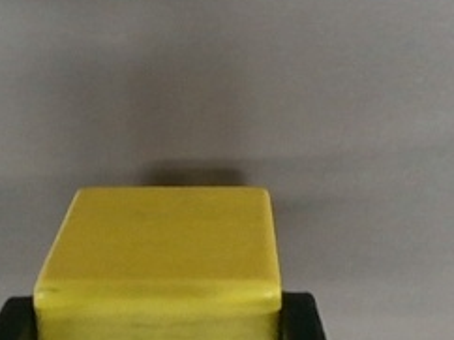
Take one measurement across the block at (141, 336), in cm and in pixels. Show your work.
Physical size ≈ 4.8 cm
Endpoints: (38, 338), (278, 334)
Size in the image = √((278 − 38)² + (338 − 334)²) = 240 px
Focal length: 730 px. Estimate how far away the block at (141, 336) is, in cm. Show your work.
Distance = focal length × physical size ÷ size in the image = 730 × 4.8 ÷ 240 = 14.6 cm
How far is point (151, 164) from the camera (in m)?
0.201
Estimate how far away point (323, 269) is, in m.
0.208
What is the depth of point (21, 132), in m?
0.200
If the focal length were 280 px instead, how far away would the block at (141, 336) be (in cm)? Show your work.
Distance = focal length × physical size ÷ size in the image = 280 × 4.8 ÷ 240 = 5.6 cm
